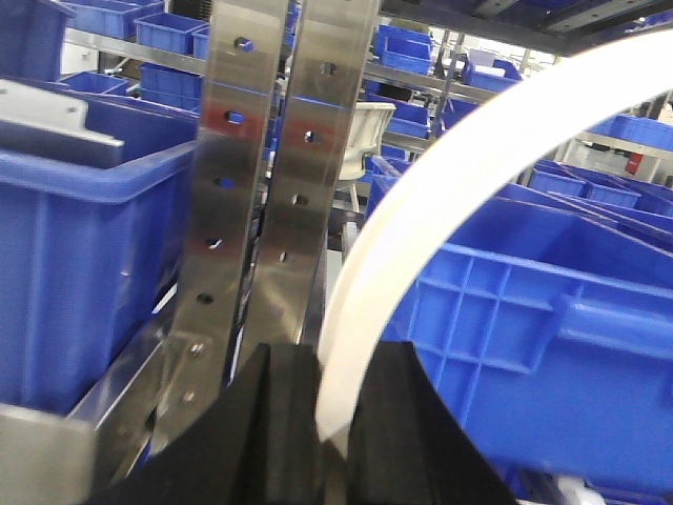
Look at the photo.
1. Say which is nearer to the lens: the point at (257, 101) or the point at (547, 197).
the point at (257, 101)
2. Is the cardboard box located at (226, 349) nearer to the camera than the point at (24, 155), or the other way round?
I can't find the cardboard box in this picture.
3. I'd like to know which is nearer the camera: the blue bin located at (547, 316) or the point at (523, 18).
the blue bin located at (547, 316)
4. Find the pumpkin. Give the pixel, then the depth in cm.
This photo doesn't show any pumpkin.
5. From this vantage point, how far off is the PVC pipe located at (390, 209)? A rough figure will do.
approximately 10 centimeters
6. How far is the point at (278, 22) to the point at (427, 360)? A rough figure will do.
approximately 25 centimeters
